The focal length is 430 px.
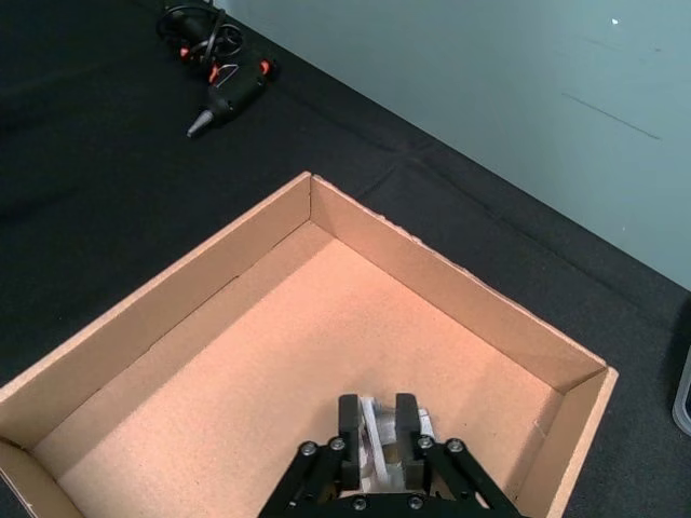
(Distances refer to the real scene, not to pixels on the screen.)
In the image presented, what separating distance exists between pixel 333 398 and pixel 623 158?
50.9 cm

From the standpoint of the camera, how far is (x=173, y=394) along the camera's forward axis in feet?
0.70

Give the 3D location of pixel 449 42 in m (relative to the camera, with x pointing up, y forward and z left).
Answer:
(0.310, 0.602, -0.151)

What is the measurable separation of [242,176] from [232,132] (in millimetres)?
52

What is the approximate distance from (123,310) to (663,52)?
55.6 cm

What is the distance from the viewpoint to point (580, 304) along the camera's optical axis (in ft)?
0.90

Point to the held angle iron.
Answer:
(377,431)

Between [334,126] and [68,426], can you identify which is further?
[334,126]

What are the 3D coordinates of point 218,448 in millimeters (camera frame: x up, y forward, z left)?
(-89, 200, 59)

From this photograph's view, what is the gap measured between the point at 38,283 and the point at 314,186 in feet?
0.56

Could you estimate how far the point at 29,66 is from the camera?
1.205 feet

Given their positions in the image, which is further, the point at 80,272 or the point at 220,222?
the point at 220,222

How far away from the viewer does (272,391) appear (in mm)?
219

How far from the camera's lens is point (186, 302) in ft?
0.76

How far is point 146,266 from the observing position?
0.855 feet

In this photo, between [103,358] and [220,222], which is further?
[220,222]

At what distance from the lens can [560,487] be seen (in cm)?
16.9

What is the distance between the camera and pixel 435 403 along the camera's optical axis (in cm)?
22.4
